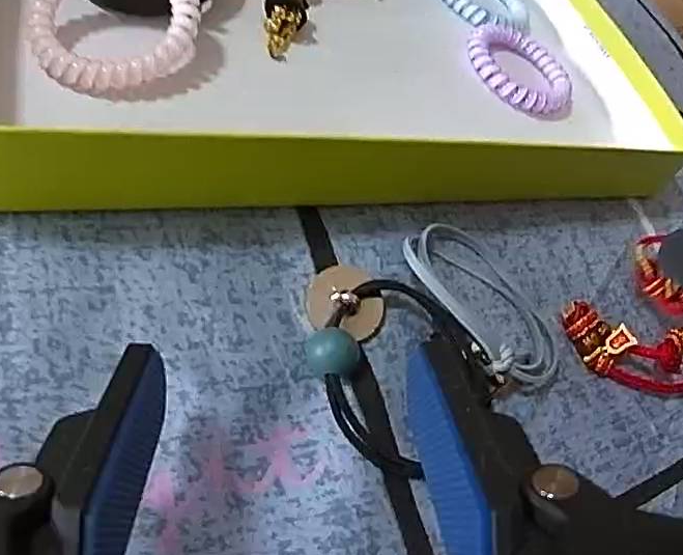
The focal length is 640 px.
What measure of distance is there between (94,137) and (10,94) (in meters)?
0.059

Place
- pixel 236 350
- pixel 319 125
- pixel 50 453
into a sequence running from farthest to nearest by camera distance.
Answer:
pixel 319 125, pixel 236 350, pixel 50 453

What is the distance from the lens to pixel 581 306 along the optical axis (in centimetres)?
20.1

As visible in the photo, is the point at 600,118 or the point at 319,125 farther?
the point at 600,118

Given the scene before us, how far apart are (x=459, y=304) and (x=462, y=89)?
0.329ft

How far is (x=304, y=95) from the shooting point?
8.19 inches

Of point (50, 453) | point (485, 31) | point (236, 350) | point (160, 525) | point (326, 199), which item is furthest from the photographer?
point (485, 31)

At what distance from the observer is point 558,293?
0.210m

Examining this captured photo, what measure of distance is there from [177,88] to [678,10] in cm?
75.6

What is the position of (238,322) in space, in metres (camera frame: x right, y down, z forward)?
(-0.026, 0.011, 0.160)

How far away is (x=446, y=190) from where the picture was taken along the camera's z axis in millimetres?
198

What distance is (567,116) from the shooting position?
0.872 feet

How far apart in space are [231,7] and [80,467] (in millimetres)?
187

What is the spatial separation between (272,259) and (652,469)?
139 millimetres

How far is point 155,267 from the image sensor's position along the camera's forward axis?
15.8cm

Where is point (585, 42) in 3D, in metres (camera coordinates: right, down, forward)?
(0.125, -0.114, 0.288)

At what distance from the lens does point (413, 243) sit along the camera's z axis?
19.1 centimetres

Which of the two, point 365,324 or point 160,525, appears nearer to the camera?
point 160,525

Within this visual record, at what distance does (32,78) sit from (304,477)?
0.454ft

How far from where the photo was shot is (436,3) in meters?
0.274

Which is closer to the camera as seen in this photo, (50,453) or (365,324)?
(50,453)

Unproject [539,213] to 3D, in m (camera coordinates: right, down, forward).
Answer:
(0.073, -0.022, 0.226)

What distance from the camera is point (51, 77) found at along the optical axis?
172 millimetres
